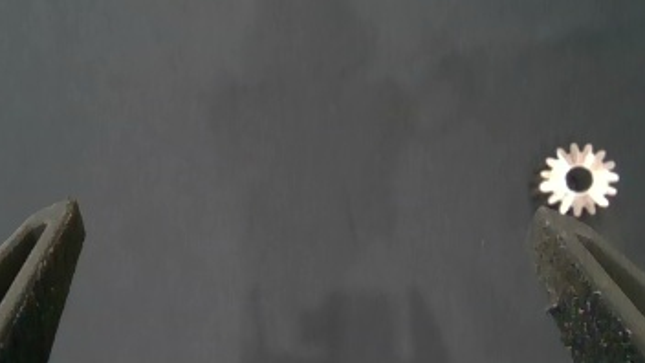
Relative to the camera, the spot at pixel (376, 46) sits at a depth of 16.1 inches.
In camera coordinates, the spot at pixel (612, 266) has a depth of 4.3 inches.
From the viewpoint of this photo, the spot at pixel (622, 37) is 15.8 inches away.
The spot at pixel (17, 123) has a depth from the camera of 16.3 inches.
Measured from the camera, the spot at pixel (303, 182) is 15.6 inches away.
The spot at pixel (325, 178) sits 15.6 inches from the camera.
